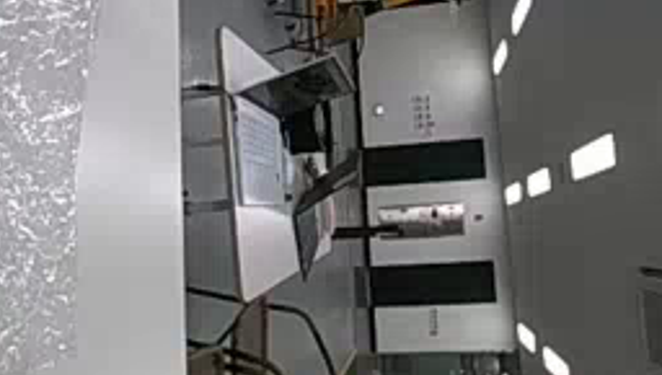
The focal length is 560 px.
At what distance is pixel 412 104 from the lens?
7.81 m

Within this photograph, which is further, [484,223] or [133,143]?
[484,223]

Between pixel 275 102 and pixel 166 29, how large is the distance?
29.07 inches

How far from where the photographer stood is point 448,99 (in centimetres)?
776.7

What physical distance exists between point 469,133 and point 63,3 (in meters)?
7.67

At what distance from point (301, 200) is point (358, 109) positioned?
623.1 cm

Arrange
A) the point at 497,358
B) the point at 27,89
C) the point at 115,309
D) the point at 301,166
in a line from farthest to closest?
1. the point at 497,358
2. the point at 301,166
3. the point at 115,309
4. the point at 27,89

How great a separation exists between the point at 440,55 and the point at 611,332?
437.2cm

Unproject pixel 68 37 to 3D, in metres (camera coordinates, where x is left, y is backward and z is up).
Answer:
(0.175, -0.366, 0.100)

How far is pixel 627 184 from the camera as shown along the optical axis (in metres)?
4.32

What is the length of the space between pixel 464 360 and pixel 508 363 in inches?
22.96

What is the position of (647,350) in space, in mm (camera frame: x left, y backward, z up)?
(-2275, -4101, -1174)

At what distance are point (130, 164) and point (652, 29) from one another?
4.16 m

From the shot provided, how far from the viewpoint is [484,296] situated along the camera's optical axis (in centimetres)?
775.2

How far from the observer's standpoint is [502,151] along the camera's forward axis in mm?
7716

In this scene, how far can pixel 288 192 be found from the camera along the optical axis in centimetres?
159.2

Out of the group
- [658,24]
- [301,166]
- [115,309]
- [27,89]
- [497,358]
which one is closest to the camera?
[27,89]

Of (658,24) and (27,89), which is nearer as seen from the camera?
(27,89)

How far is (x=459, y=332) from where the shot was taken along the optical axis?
7.76 meters

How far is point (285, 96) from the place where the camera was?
1.35m

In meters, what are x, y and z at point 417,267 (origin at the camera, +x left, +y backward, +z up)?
(-1.187, -7.822, -1.108)

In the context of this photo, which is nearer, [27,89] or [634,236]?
[27,89]

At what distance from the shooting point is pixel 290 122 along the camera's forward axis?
1.67 meters
